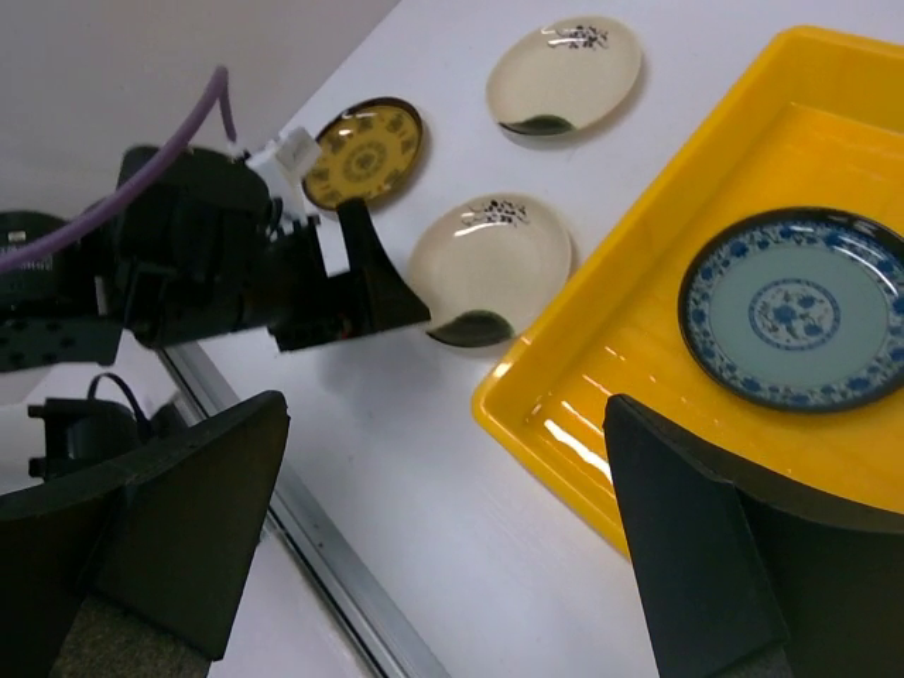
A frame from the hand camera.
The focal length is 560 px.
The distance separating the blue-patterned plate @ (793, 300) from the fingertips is 13 inches.
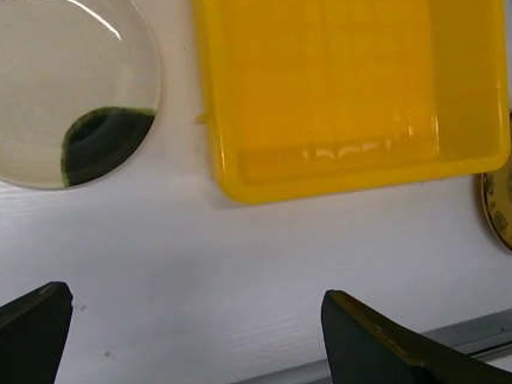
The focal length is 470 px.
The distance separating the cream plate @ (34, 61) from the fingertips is 9 inches.
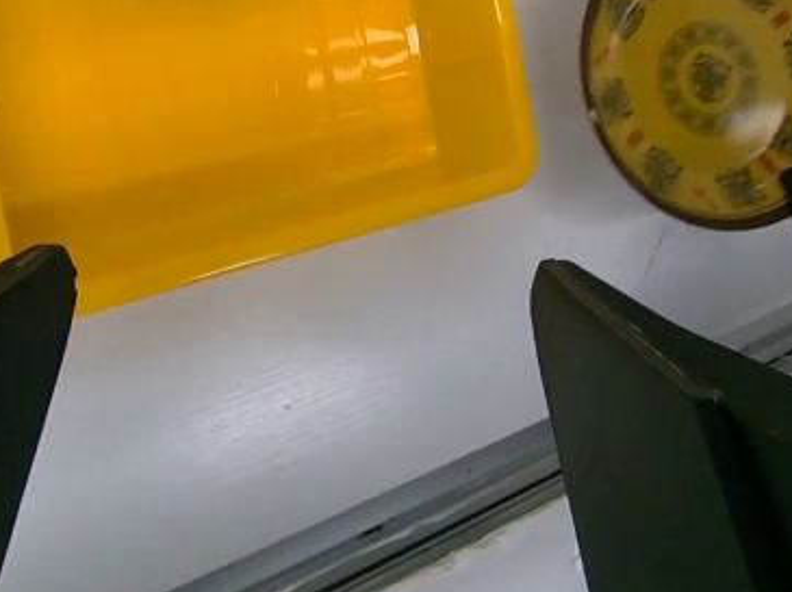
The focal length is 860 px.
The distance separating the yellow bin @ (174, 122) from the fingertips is 9 inches.
